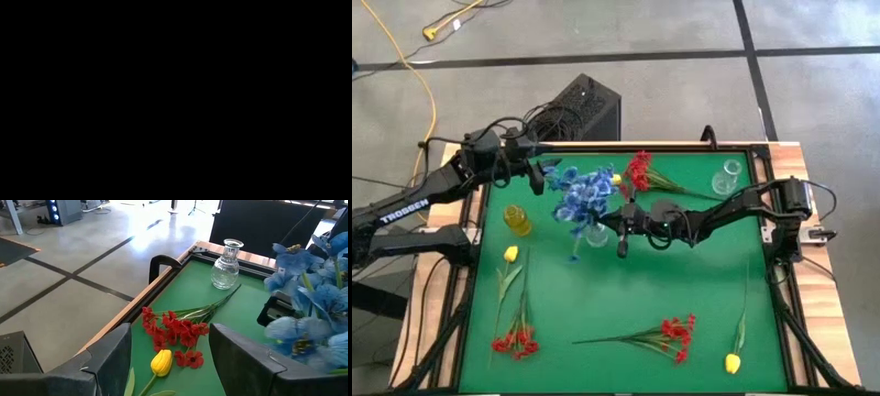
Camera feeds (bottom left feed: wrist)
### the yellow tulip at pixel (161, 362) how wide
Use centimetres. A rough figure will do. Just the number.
4

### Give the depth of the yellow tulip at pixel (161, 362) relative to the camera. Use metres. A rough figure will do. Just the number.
0.37

